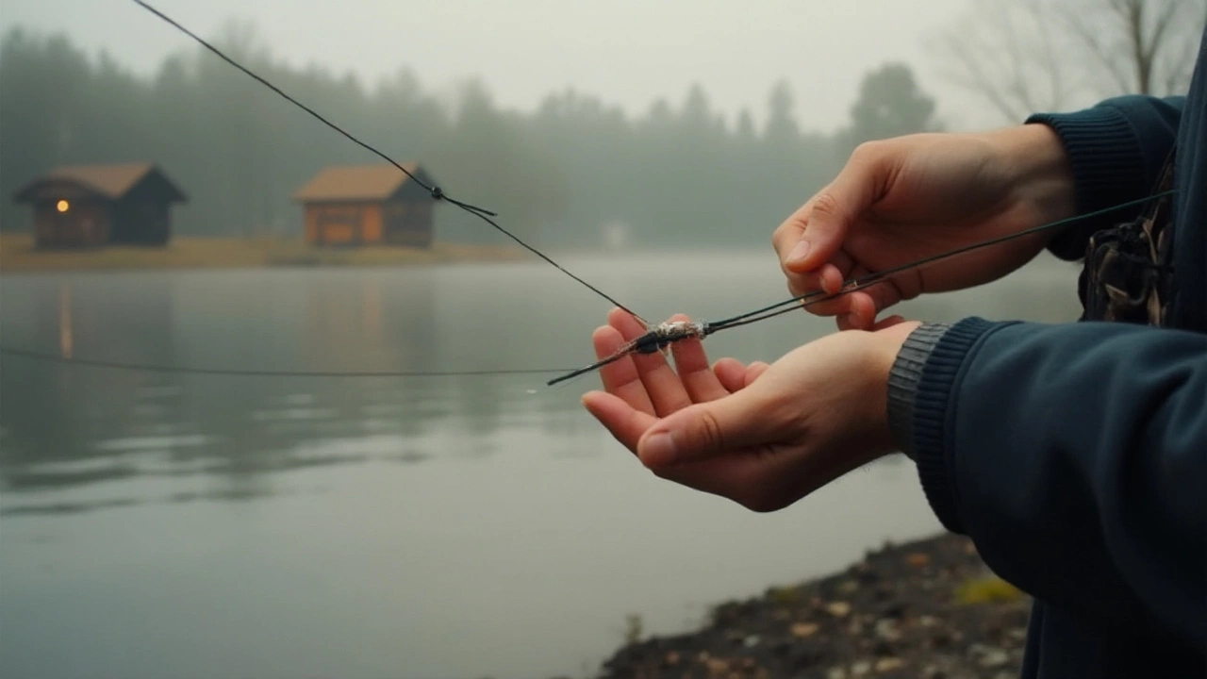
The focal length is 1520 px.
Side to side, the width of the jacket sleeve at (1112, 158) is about 116 mm.
